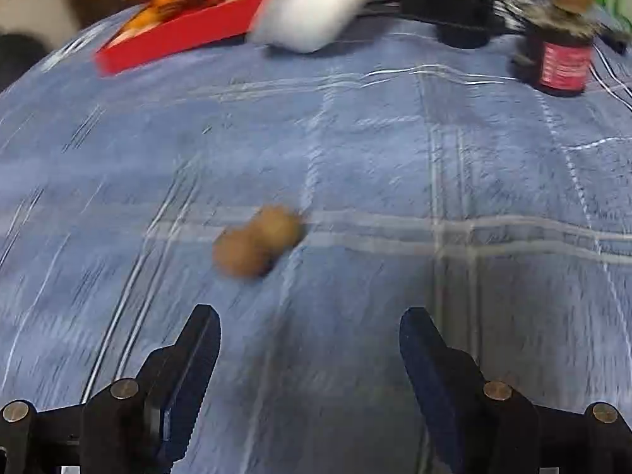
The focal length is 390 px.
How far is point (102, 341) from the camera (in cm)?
17.2
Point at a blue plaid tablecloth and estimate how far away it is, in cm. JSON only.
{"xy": [503, 165], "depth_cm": 19.0}
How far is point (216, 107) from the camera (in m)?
0.289
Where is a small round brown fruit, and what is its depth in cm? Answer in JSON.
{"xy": [258, 242], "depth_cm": 17.1}
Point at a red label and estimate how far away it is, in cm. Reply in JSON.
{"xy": [563, 54], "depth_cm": 20.9}
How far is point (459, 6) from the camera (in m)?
0.266
